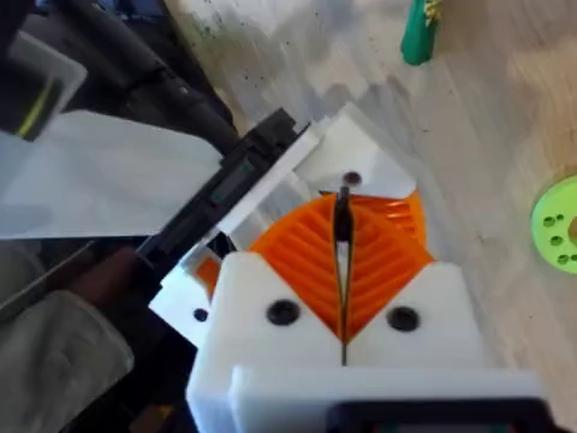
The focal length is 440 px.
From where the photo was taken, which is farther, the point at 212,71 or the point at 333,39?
the point at 212,71

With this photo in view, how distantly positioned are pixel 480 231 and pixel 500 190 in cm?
4.3

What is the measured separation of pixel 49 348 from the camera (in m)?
1.145

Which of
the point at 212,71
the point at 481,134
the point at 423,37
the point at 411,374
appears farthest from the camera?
the point at 212,71

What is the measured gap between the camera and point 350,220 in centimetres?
16.5

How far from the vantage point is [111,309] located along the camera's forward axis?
1.306 metres

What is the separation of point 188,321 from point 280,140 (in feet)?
0.441

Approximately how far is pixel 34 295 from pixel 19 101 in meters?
1.300

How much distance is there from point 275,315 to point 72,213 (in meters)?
0.109

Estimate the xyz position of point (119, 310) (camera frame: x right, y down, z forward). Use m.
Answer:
(-0.481, 0.271, 1.324)

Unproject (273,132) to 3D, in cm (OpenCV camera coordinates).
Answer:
(-0.7, -4.2, 22.2)

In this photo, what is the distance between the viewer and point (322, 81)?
0.378m

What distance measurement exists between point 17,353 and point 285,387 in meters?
1.217

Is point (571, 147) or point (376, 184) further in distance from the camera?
point (571, 147)

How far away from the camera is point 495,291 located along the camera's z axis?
0.405 m

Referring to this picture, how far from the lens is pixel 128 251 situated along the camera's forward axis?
4.820 ft

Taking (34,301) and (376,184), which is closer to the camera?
(376,184)

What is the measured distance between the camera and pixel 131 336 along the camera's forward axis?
1.279 metres

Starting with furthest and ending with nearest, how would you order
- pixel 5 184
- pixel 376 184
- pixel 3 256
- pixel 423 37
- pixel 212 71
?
pixel 3 256 > pixel 212 71 > pixel 423 37 > pixel 376 184 > pixel 5 184

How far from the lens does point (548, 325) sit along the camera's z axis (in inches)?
15.83

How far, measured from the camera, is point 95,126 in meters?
0.170

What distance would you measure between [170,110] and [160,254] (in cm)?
7.8

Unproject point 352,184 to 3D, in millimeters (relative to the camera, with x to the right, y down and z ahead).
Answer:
(33, -16, 224)
